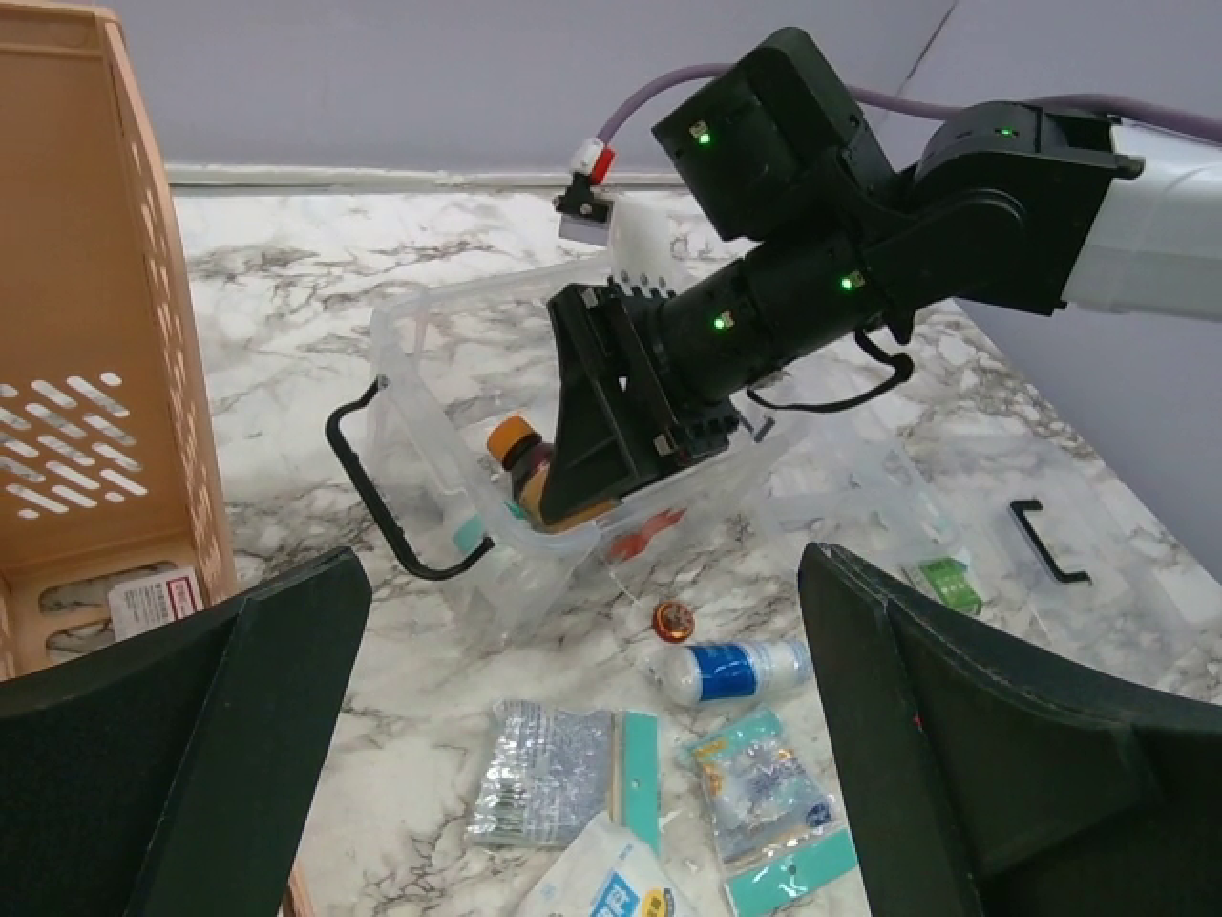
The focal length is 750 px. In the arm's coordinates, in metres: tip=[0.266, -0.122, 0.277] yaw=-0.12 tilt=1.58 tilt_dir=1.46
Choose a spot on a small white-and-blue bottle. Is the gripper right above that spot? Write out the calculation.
Small white-and-blue bottle: at (736, 669)
Going straight down, the gripper lands at: (420, 869)
Offset right in the image ≈ 0.155 m
Offset up in the image ≈ 0.105 m
Image right, in the arm's axes = (cos(yaw), sin(yaw)) = (cos(-0.12), sin(-0.12)) = (0.993, -0.120)
Image up, in the arm's axes = (-sin(yaw), cos(yaw)) = (0.120, 0.993)
Move = offset right × image right + offset up × image up = 0.155 × (0.993, -0.120) + 0.105 × (0.120, 0.993) = (0.167, 0.086) m
New position = tip + move = (0.266, -0.122) + (0.167, 0.086) = (0.433, -0.036) m
Distance to move = √(0.167² + 0.086²) = 0.188 m
Lined up (within 0.02 m)? 0.188 ≥ 0.02, so no
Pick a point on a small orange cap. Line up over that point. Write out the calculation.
Small orange cap: at (673, 616)
Going straight down, the gripper lands at: (420, 869)
Offset right in the image ≈ 0.128 m
Offset up in the image ≈ 0.148 m
Image right, in the arm's axes = (cos(yaw), sin(yaw)) = (cos(-0.12), sin(-0.12)) = (0.993, -0.120)
Image up, in the arm's axes = (-sin(yaw), cos(yaw)) = (0.120, 0.993)
Move = offset right × image right + offset up × image up = 0.128 × (0.993, -0.120) + 0.148 × (0.120, 0.993) = (0.145, 0.132) m
New position = tip + move = (0.266, -0.122) + (0.145, 0.132) = (0.411, 0.010) m
Distance to move = √(0.145² + 0.132²) = 0.196 m
Lined up already (within 0.02 m)? 0.196 ≥ 0.02, so no
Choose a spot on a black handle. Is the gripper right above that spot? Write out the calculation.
Black handle: at (377, 501)
Going straight down, the gripper lands at: (420, 869)
Offset right in the image ≈ -0.053 m
Offset up in the image ≈ 0.136 m
Image right, in the arm's axes = (cos(yaw), sin(yaw)) = (cos(-0.12), sin(-0.12)) = (0.993, -0.120)
Image up, in the arm's axes = (-sin(yaw), cos(yaw)) = (0.120, 0.993)
Move = offset right × image right + offset up × image up = -0.053 × (0.993, -0.120) + 0.136 × (0.120, 0.993) = (-0.036, 0.141) m
New position = tip + move = (0.266, -0.122) + (-0.036, 0.141) = (0.230, 0.019) m
Distance to move = √((-0.036)² + 0.141²) = 0.146 m
Lined up (within 0.02 m)? 0.146 ≥ 0.02, so no
